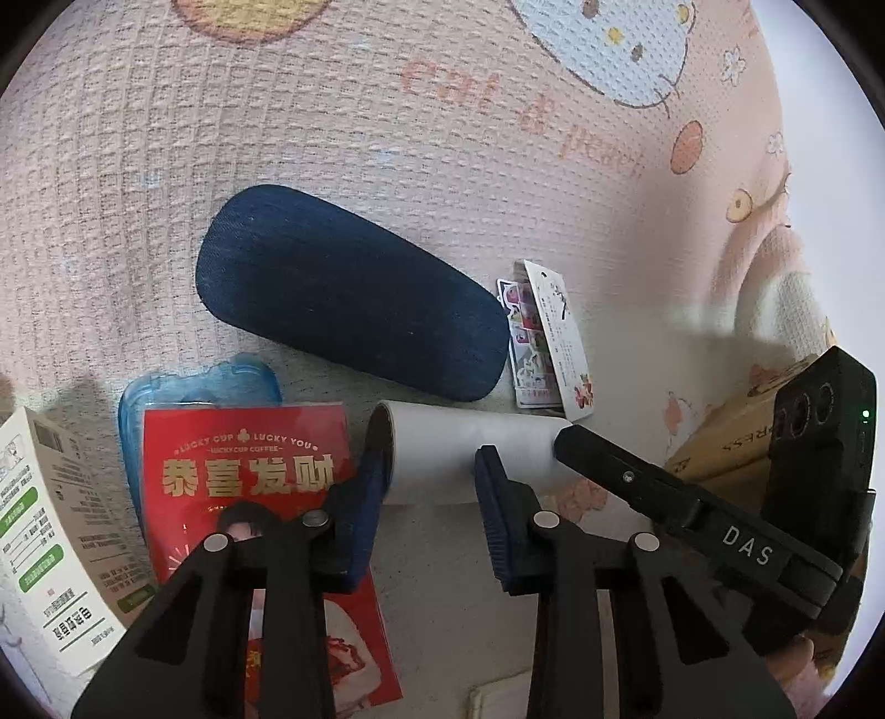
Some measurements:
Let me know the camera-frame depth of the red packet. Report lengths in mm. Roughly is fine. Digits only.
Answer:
106
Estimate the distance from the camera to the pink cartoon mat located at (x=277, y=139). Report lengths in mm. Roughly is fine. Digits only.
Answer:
92
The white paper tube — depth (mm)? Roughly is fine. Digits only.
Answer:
122
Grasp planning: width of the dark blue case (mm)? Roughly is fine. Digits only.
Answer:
57
